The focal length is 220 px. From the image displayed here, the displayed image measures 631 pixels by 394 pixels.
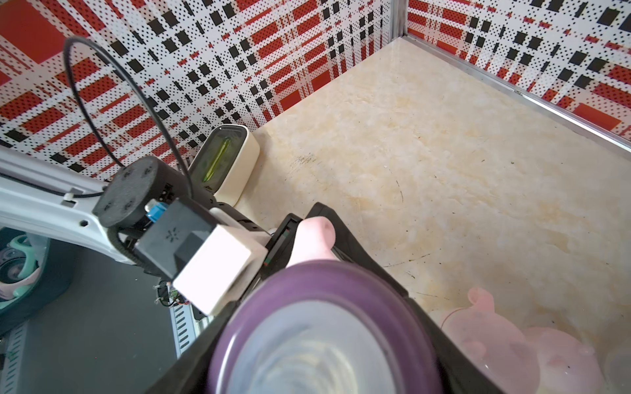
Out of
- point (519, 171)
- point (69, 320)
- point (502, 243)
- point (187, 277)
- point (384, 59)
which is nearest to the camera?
point (187, 277)

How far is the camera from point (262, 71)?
59.5cm

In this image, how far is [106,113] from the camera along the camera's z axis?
1.565 feet

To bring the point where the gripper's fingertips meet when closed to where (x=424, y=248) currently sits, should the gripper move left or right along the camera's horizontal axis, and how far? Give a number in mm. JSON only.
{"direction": "right", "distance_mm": 187}

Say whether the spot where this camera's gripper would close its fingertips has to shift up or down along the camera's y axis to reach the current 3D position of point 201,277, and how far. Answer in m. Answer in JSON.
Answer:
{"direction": "up", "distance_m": 0.018}

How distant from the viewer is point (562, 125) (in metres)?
0.449

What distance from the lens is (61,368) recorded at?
1.427ft

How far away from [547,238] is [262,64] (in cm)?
68.6

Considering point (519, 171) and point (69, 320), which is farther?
point (69, 320)

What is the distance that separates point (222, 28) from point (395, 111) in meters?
0.438

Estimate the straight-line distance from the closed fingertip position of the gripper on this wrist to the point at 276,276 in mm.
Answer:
33

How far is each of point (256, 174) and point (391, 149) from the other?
329mm

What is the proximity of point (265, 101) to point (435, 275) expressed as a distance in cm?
59.5

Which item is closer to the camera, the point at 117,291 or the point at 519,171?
the point at 519,171

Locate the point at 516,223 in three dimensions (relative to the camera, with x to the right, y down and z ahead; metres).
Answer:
(0.341, 0.048, 0.379)

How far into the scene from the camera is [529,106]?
1.562ft

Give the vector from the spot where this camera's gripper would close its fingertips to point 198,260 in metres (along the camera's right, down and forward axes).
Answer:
(-0.052, -0.024, 0.000)

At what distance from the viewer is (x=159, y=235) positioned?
102mm

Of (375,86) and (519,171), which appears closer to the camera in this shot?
(519,171)

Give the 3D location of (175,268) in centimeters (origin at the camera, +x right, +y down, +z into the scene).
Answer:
(-6.1, 3.0, 9.5)

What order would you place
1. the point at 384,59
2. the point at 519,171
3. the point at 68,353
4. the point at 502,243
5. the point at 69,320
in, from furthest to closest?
the point at 384,59, the point at 69,320, the point at 68,353, the point at 519,171, the point at 502,243

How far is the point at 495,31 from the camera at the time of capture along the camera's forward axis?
1.683 feet

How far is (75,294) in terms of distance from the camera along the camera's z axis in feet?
1.665

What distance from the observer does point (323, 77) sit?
70.6cm

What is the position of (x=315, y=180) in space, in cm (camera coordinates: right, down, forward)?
(-0.5, -2.9, 50.9)

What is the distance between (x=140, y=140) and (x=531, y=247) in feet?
2.749

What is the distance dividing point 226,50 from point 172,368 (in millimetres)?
609
